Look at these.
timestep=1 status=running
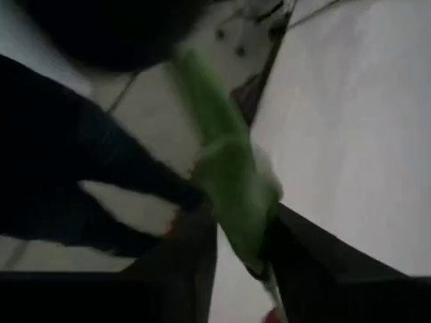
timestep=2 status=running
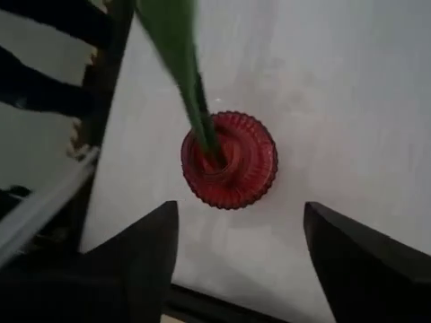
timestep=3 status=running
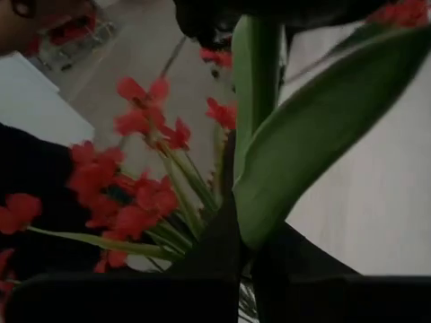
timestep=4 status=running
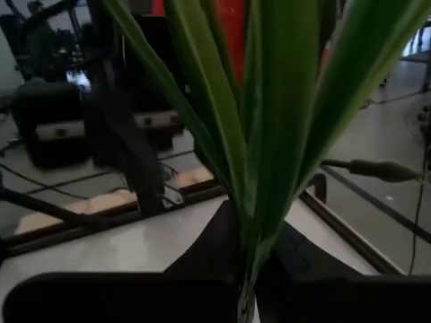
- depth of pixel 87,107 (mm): 192
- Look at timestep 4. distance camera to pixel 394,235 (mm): 1684
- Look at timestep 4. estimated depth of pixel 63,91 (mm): 196
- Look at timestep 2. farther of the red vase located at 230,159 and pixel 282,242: pixel 282,242
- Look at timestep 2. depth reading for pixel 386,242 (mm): 73
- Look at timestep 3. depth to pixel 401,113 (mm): 470
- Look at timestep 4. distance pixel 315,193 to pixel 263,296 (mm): 708
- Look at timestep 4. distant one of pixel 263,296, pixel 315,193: pixel 315,193
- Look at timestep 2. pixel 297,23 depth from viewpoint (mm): 254
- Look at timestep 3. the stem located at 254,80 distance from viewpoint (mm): 83
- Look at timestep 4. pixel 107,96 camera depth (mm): 195
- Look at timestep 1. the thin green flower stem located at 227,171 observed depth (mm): 84
